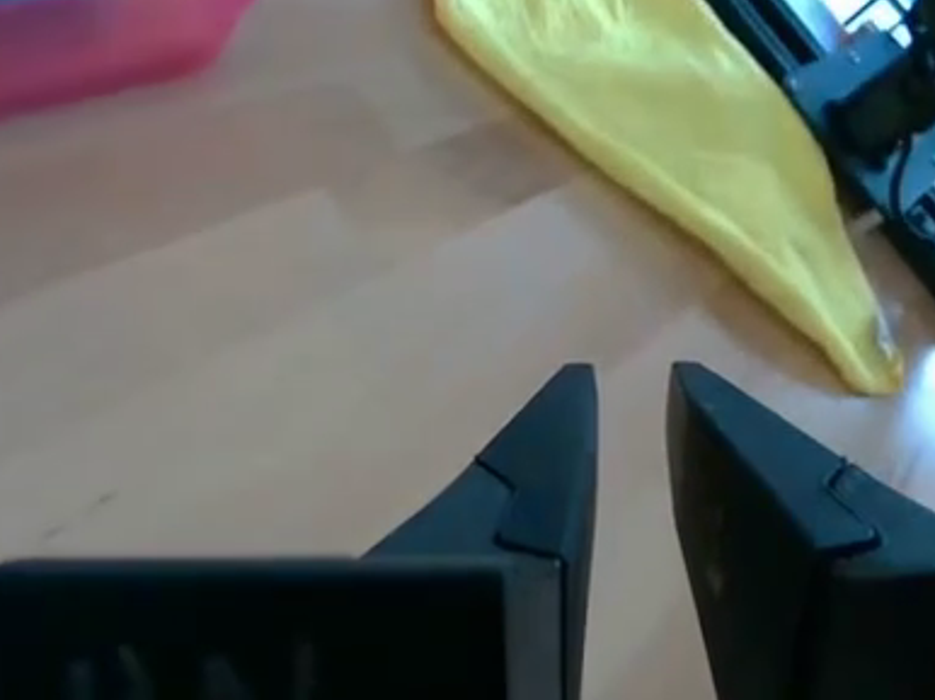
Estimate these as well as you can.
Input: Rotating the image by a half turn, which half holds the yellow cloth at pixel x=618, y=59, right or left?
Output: left
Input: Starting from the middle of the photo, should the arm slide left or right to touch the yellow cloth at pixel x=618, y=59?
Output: right
